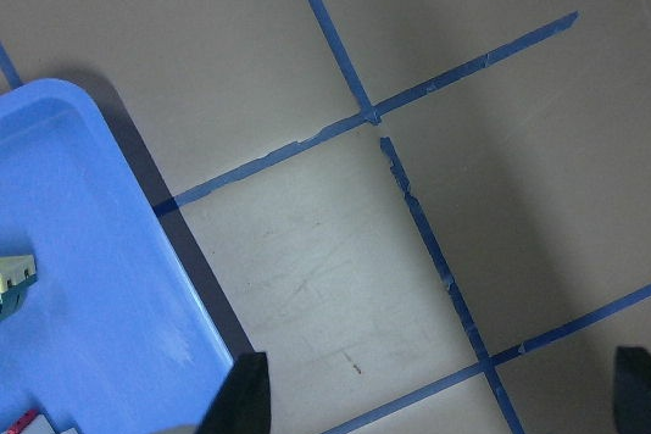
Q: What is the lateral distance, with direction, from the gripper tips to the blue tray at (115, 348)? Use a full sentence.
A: The side-to-side move that centers the gripper on the blue tray at (115, 348) is 24 cm left.
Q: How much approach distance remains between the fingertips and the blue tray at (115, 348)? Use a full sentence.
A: The blue tray at (115, 348) lies ahead of the gripper tips, along the gripper axis, by 30 cm.
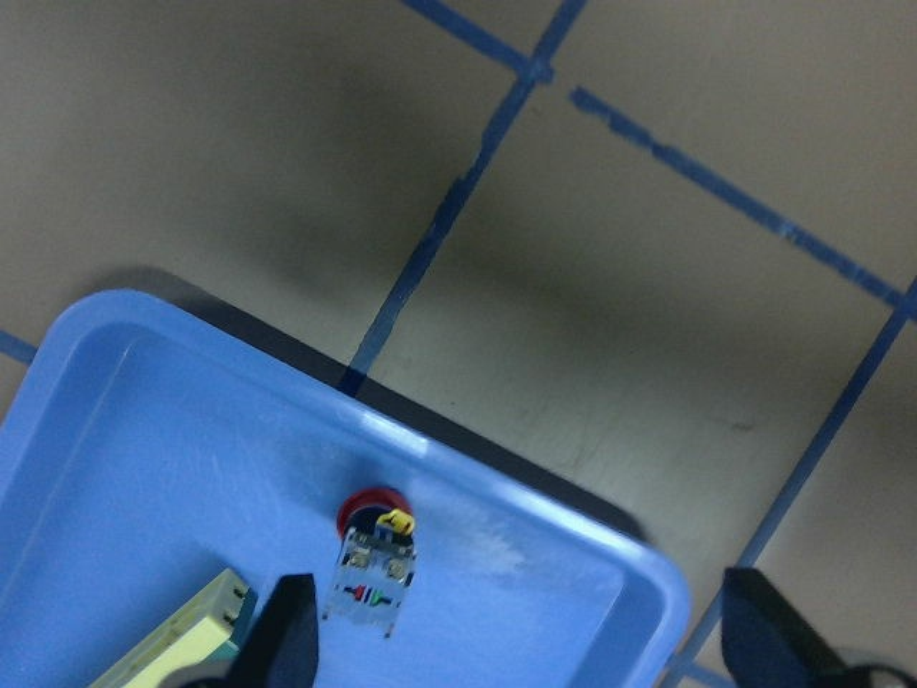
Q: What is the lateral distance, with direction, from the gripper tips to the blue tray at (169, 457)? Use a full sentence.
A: The side-to-side move that centers the gripper on the blue tray at (169, 457) is 14 cm left.
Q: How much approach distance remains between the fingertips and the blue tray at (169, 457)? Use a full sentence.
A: The blue tray at (169, 457) lies ahead of the gripper tips, along the gripper axis, by 13 cm.
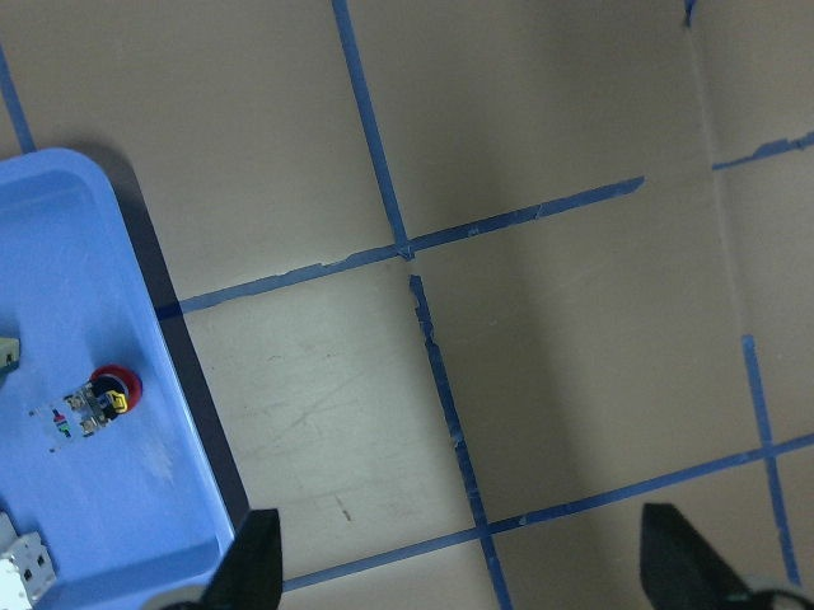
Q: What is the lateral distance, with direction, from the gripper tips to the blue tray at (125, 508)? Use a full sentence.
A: The side-to-side move that centers the gripper on the blue tray at (125, 508) is 23 cm left.
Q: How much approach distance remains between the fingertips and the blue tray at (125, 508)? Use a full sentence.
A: The blue tray at (125, 508) lies ahead of the gripper tips, along the gripper axis, by 28 cm.
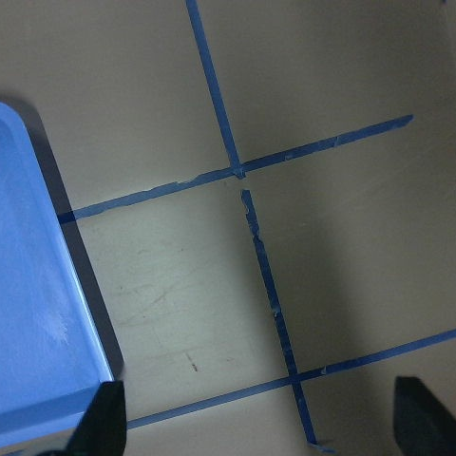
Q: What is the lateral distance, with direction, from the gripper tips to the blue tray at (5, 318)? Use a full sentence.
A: The side-to-side move that centers the gripper on the blue tray at (5, 318) is 24 cm left.
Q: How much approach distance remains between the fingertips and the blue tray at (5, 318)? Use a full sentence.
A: The blue tray at (5, 318) lies ahead of the gripper tips, along the gripper axis, by 30 cm.
